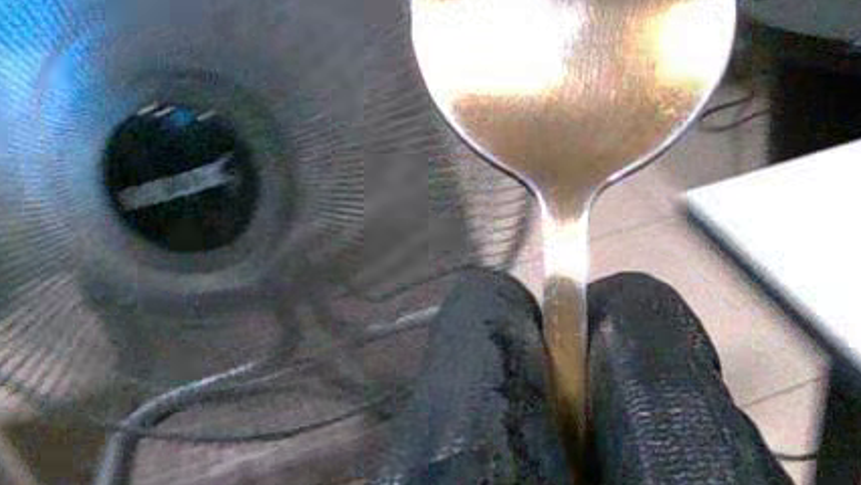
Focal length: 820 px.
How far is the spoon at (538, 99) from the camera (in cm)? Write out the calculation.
Actual size ≈ 3.7 cm
Endpoints: (419, 59), (670, 145)
Apparent size = √((670 − 419)² + (145 − 59)²) = 265 px
Distance = focal length × actual size ÷ apparent size = 820 × 3.7 ÷ 265 = 11.4 cm
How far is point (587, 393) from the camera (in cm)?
8.5
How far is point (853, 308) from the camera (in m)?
0.34
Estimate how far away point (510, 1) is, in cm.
11.5
